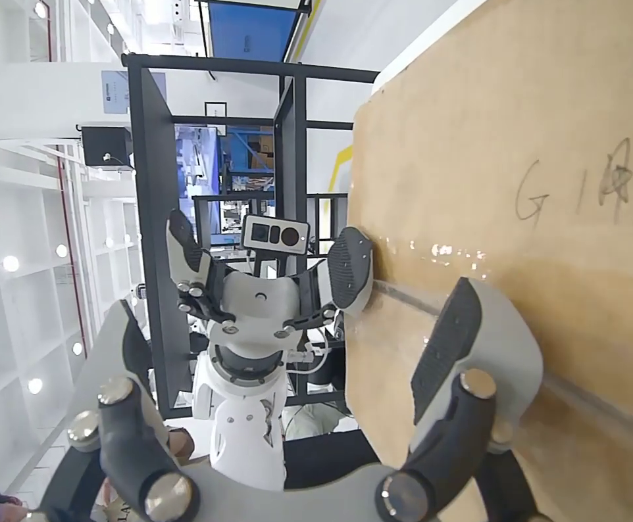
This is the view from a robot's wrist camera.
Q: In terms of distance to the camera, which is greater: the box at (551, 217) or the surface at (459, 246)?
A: It would be the surface at (459, 246).
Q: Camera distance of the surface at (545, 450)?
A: That's 91mm.
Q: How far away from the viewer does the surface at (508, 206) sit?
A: About 104mm from the camera.
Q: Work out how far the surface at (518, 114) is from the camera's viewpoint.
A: About 98mm.
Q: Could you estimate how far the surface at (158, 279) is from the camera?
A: Maybe 672mm.
